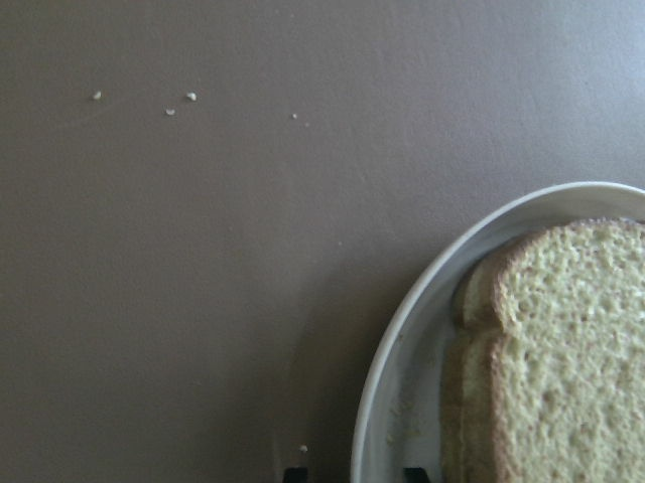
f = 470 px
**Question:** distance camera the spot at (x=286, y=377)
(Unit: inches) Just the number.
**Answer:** 6.4

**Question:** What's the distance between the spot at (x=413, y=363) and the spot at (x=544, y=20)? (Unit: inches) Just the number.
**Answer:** 6.2

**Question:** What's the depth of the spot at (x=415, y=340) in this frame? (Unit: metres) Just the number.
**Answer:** 0.172

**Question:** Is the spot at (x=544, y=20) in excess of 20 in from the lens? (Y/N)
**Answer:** N

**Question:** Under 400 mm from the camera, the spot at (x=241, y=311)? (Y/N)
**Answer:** Y

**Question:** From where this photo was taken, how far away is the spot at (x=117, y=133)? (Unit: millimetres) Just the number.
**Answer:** 148

